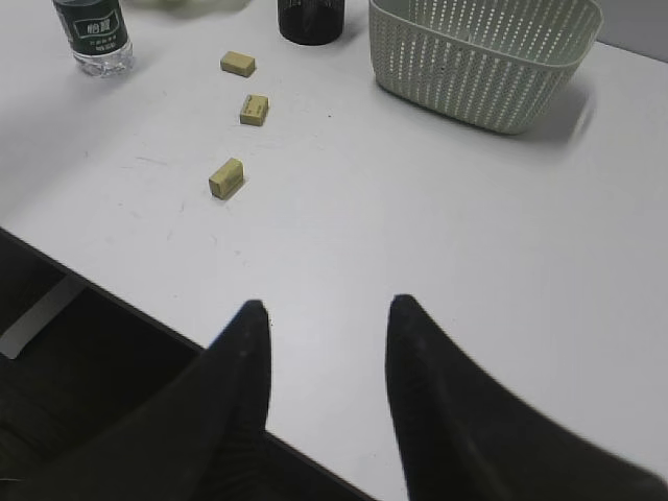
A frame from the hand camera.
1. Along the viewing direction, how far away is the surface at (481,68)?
45.4 centimeters
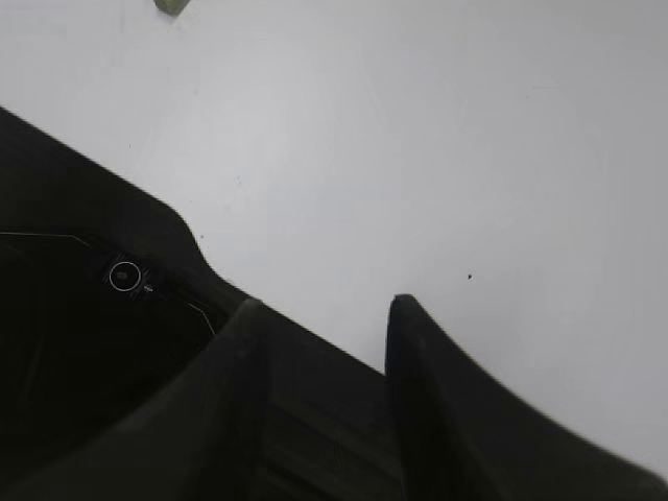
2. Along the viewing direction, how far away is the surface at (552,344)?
36.9 centimeters
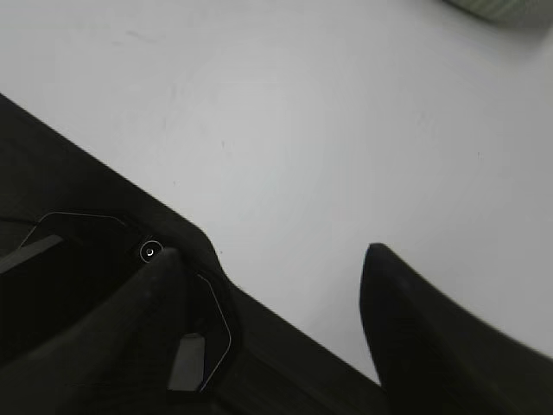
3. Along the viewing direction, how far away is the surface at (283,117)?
40.3 centimeters
